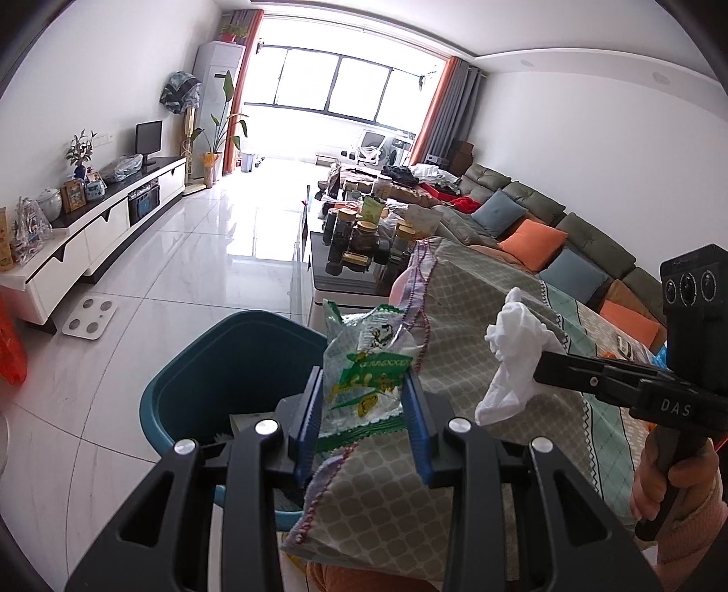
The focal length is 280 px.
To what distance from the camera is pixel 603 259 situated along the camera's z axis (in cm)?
134.8

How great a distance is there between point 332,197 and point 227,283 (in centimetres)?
76.9

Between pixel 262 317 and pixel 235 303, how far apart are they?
1.11m

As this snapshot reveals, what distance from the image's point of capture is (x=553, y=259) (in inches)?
63.86

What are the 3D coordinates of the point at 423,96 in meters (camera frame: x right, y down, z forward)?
(0.984, -3.471, 3.704)

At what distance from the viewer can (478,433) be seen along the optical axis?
0.07m

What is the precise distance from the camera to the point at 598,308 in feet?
4.16

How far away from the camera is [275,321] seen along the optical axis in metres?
0.30

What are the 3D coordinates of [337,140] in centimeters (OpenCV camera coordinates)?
(-46.0, -275.3, 419.3)

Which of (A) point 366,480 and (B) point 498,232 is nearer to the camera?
(A) point 366,480

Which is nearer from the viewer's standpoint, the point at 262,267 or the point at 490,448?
the point at 490,448

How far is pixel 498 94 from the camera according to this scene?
2569 mm

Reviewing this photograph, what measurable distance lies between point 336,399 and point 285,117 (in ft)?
16.35

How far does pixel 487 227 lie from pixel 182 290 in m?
2.22

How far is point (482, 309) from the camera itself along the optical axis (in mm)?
304

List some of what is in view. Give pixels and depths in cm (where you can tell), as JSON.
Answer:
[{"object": "teal bin", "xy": [227, 364], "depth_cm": 27.9}, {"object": "green-and-clear snack wrapper", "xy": [364, 364]}]

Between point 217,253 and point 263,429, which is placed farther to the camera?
point 217,253

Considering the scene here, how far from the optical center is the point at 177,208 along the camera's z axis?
1967 mm
